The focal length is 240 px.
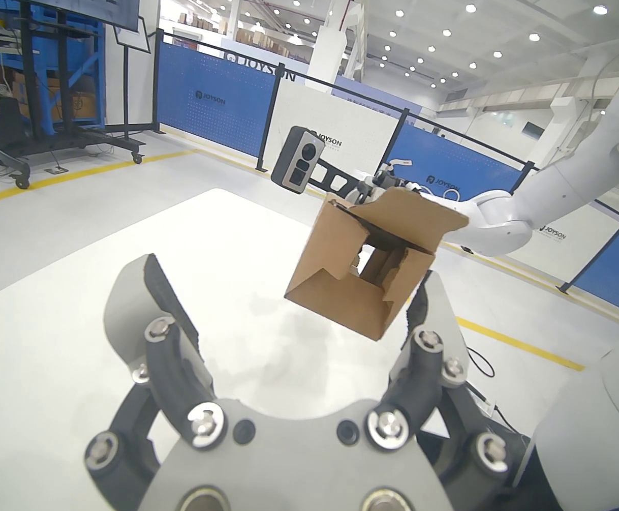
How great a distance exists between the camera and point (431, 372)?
72 millimetres

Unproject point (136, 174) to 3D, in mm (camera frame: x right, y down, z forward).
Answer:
(-1487, -702, 1997)

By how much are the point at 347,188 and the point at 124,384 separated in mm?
357

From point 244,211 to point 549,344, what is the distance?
2.572m

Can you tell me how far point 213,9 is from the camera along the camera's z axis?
4.074 meters

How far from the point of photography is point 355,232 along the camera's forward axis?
158 millimetres

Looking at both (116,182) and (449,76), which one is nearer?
(116,182)

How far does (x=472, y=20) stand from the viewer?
391.9cm

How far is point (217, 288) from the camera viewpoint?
1.396ft

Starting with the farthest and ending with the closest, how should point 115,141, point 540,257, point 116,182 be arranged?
point 540,257 → point 115,141 → point 116,182

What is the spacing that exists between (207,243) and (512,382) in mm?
1850

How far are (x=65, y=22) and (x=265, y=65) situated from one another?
1.811 m

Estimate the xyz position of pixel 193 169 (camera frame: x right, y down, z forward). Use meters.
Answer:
(-1.227, -0.914, 2.515)

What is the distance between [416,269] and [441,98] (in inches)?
291.66

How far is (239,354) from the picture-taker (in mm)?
336

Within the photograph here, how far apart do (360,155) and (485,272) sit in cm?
195.3

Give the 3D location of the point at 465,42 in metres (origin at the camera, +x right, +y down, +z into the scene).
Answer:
(2.957, -4.020, 4.433)

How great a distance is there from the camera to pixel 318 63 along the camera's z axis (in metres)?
3.939

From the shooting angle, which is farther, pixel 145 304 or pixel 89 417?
pixel 89 417

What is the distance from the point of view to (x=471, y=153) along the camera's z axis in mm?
2673

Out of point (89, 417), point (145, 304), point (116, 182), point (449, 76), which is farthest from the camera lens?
point (449, 76)

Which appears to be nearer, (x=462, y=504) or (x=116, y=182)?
(x=462, y=504)

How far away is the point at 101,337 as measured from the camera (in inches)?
11.04
